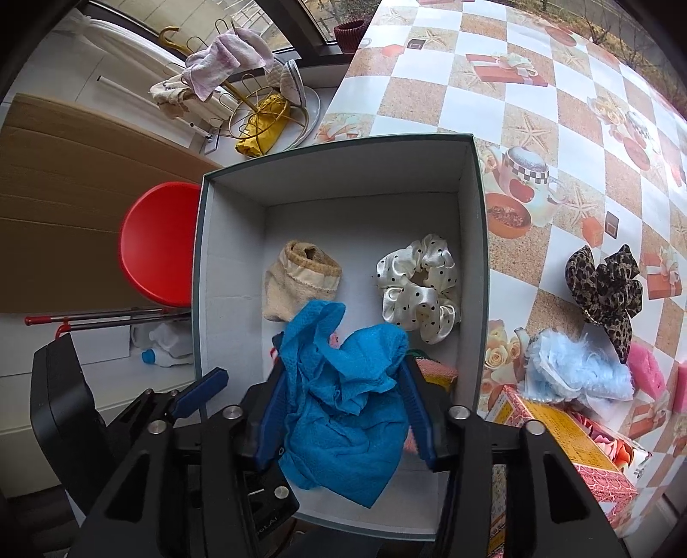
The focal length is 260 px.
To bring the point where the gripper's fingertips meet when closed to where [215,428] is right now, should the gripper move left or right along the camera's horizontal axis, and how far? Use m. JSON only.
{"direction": "left", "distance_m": 0.042}

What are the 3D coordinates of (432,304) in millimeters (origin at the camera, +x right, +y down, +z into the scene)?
(55, 7, 164)

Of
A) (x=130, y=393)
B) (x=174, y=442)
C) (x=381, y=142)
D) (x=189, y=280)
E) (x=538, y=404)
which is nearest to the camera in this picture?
(x=174, y=442)

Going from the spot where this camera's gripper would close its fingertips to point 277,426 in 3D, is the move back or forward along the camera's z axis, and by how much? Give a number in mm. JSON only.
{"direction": "back", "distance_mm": 44}

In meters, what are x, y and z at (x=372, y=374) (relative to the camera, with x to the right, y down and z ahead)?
(0.012, 0.037, 0.115)

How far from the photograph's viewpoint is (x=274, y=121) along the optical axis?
0.763 metres

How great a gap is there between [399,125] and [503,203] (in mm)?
131

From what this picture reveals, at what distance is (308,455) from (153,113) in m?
1.307

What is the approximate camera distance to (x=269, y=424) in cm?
7.9

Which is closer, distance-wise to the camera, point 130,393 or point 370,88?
point 370,88

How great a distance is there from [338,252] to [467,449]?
21.1 cm

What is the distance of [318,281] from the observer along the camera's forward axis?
0.215m

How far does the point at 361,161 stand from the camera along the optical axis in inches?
6.70

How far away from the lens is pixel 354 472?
0.109m

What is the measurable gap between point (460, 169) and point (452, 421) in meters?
0.170

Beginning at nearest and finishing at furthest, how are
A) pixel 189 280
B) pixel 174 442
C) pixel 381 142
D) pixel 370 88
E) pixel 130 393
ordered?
pixel 174 442 < pixel 381 142 < pixel 370 88 < pixel 189 280 < pixel 130 393

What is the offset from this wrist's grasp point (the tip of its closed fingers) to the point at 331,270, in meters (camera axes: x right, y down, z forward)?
(-0.013, -0.056, 0.094)

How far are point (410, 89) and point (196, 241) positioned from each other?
267 millimetres

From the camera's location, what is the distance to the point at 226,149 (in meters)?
1.012

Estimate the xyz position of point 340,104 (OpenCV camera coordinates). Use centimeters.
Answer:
(-0.7, -22.0, 25.1)

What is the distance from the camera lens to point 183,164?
63.5cm

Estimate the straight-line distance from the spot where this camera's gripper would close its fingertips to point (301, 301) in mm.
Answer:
96

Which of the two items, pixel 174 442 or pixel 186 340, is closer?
pixel 174 442

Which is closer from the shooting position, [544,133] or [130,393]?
[544,133]

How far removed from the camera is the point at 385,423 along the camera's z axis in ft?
0.392

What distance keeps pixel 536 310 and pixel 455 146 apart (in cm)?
16.0

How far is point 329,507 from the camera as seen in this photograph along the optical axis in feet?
0.567
